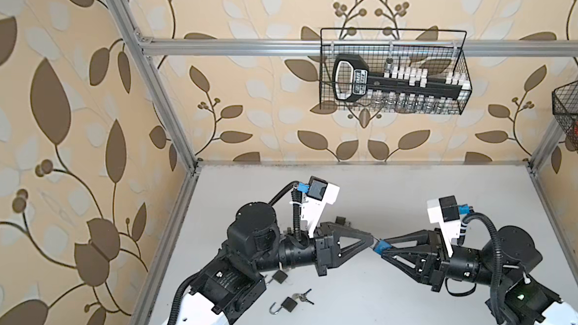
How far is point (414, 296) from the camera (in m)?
0.92
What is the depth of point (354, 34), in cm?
92.5
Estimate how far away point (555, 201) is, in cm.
117.2
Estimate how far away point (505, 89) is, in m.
1.05
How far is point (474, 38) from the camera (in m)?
0.93
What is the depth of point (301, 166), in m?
1.23
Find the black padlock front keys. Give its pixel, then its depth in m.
(289, 304), 0.915 m
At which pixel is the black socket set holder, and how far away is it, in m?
(353, 79), 0.858 m
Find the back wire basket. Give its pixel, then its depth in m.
(362, 71), 0.840 m
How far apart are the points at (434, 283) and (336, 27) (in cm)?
68.3
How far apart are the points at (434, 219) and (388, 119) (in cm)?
64.4
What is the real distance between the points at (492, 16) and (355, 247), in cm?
69.5
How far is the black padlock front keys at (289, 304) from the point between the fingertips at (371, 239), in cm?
40.9
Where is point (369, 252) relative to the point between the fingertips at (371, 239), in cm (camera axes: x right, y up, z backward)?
-0.4, -2.1, 0.0
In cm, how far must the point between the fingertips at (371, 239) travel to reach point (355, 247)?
3.1
